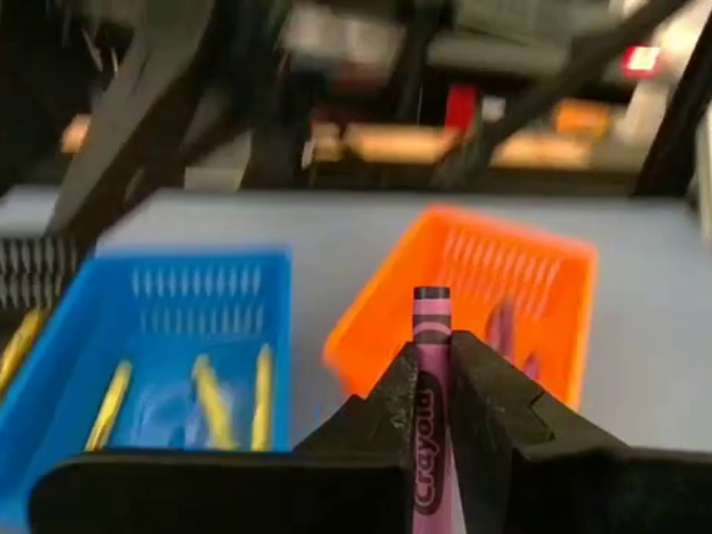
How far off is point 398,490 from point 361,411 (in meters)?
0.033

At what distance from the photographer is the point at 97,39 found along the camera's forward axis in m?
0.152

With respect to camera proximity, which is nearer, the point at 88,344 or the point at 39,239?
the point at 88,344

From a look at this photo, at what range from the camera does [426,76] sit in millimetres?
708

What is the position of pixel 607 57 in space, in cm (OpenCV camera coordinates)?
(19.6, -16.3, 36.7)

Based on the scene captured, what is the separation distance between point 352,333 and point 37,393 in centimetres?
14.2

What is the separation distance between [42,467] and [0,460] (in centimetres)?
2.5

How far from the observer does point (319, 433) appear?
0.063m

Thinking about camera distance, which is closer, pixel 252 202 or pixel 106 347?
pixel 106 347

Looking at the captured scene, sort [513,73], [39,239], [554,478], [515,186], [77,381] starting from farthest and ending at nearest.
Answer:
[513,73] → [515,186] → [39,239] → [77,381] → [554,478]

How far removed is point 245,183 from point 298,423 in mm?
253

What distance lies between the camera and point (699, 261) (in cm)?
38.7

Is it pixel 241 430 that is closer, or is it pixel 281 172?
pixel 241 430

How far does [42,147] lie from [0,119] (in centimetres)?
1.7

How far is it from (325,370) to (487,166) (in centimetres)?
29.9

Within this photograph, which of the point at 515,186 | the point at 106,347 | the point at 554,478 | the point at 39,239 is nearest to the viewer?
the point at 554,478

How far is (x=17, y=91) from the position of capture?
13.1 centimetres

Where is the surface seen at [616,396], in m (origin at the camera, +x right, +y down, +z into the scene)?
(0.153, 0.076, 0.276)

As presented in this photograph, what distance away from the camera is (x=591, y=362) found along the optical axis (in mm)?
296

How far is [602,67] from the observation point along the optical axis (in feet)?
1.218

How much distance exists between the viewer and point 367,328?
10.25 inches

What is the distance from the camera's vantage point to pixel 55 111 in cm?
14.8

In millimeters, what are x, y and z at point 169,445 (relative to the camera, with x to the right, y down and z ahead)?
(-94, 90, 243)
